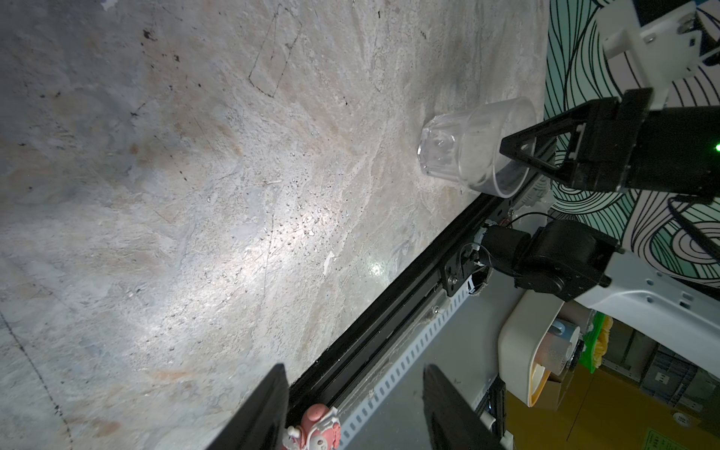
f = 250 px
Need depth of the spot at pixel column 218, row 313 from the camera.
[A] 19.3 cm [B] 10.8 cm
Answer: [A]
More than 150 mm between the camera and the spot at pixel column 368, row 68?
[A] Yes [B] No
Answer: [A]
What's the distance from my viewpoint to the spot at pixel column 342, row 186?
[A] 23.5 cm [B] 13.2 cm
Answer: [A]
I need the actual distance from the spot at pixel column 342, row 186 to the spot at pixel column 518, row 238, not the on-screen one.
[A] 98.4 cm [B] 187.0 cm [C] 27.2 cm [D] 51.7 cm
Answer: [C]
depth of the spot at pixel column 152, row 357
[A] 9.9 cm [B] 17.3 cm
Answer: [B]
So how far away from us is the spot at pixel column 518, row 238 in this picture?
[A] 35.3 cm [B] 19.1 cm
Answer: [A]
